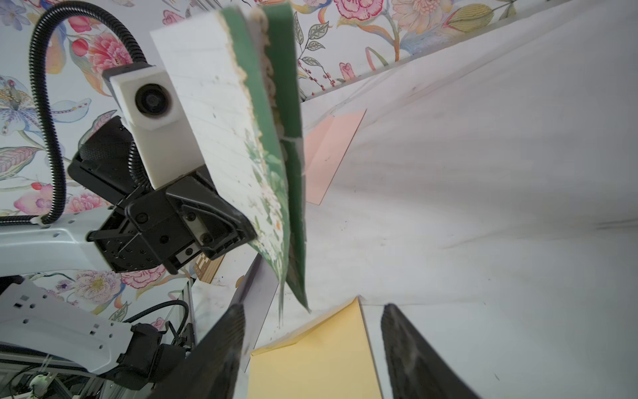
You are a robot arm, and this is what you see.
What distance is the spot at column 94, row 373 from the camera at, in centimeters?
Looks like 35.8 centimeters.
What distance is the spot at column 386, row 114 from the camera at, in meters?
The camera is 0.422 meters from the spot at column 386, row 114.
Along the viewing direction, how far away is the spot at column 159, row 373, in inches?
I'd estimate 17.0 inches.
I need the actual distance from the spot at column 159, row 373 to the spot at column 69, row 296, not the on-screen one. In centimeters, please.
My estimate is 44.7 centimeters.
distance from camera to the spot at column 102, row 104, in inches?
Estimated at 24.2 inches.
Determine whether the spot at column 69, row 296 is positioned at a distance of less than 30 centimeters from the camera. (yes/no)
no
